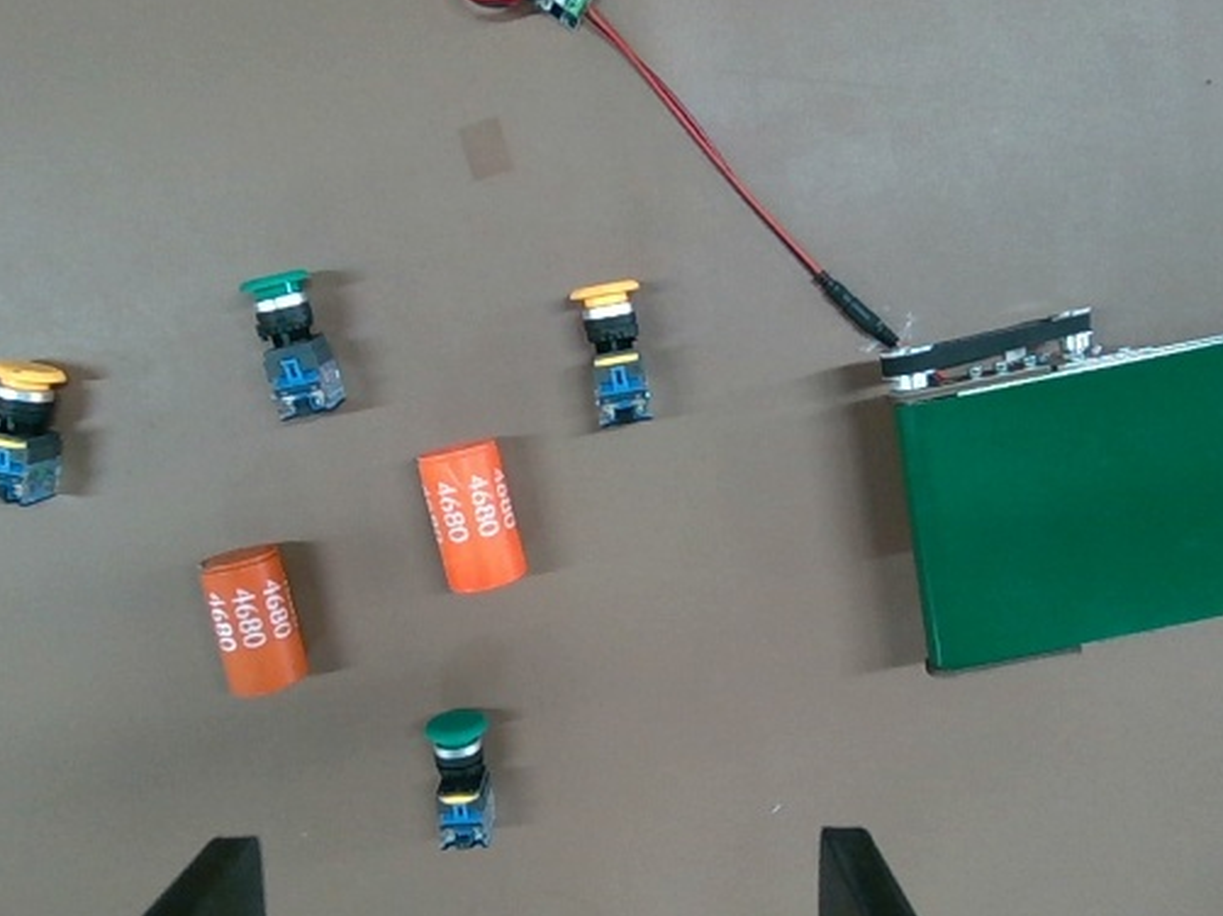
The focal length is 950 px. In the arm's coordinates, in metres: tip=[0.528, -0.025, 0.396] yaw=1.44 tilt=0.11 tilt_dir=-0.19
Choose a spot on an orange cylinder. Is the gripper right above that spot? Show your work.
Orange cylinder: pixel (478, 537)
Spot straight below the gripper: (593, 466)
Error right in the picture ≈ -0.065 m
Error up in the picture ≈ -0.031 m
Picture right, in the arm's axes = (cos(yaw), sin(yaw)) = (cos(1.44), sin(1.44)) = (0.130, 0.991)
Picture up, in the arm's axes = (-sin(yaw), cos(yaw)) = (-0.991, 0.130)
Move = error right * picture right + error up * picture up = -0.065 * (0.130, 0.991) + (-0.031) * (-0.991, 0.130) = (0.022, -0.068) m
New position = tip + move = (0.528, -0.025) + (0.022, -0.068) = (0.550, -0.093) m
Length of the move = sqrt(0.022^2 + (-0.068)^2) = 0.071 m
Lined up (within 0.02 m)? 0.071 >= 0.02, so no
